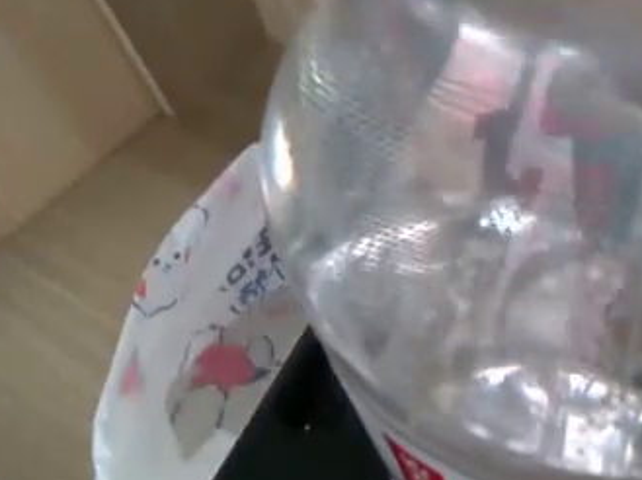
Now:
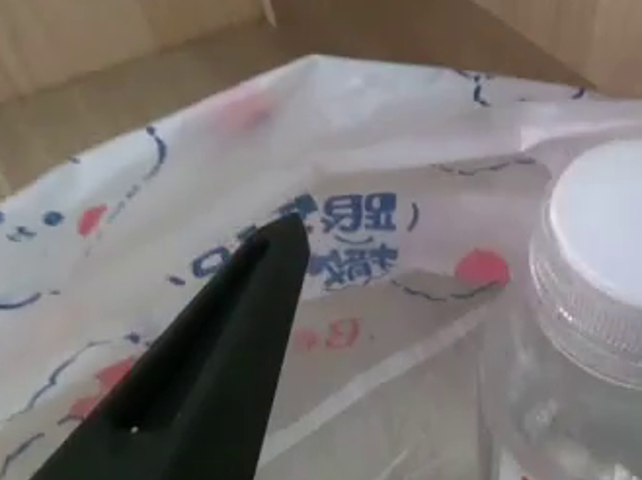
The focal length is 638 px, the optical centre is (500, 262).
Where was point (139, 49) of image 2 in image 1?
[83, 166]
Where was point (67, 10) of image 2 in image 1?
[30, 157]
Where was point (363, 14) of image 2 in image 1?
[232, 90]
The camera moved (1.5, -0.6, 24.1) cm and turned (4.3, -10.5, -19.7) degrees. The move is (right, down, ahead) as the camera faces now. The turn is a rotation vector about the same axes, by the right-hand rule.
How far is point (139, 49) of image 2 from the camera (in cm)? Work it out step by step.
Match in image 1: (83, 166)
Lens distortion: small
Corrected for the turn = (83, 166) rotated by (-4.3, 10.5, 19.7) degrees = (278, 118)
Disparity in x = 278 - 139 = 139 px
Pixels from centre = 278 - 500 = -222 px
Depth = (focal length · move right - pixels from centre · move ahead) / disparity = (638 · 1.5 - (-222) · 24.1) / 139 = (957 - (-5350.2)) / 139 = 6307.2 / 139 = 45.4 cm
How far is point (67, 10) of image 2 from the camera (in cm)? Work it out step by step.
Match in image 1: (30, 157)
Lens distortion: small
Corrected for the turn = (30, 157) rotated by (-4.3, 10.5, 19.7) degrees = (240, 97)
Disparity in x = 240 - 67 = 173 px
Pixels from centre = 240 - 500 = -260 px
Depth = (focal length · move right - pixels from centre · move ahead) / disparity = (638 · 1.5 - (-260) · 24.1) / 173 = (957 - (-6266)) / 173 = 7223 / 173 = 41.8 cm
